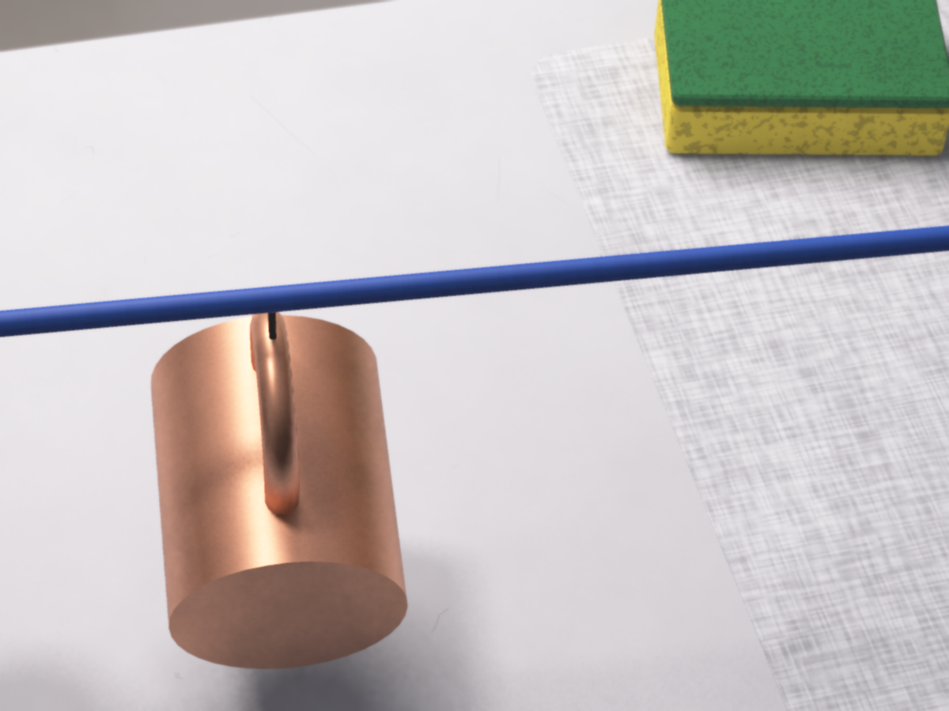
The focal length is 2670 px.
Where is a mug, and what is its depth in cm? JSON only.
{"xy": [275, 494], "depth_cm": 74.2}
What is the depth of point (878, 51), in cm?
99.6
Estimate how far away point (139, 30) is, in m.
2.361
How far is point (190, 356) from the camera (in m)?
0.787
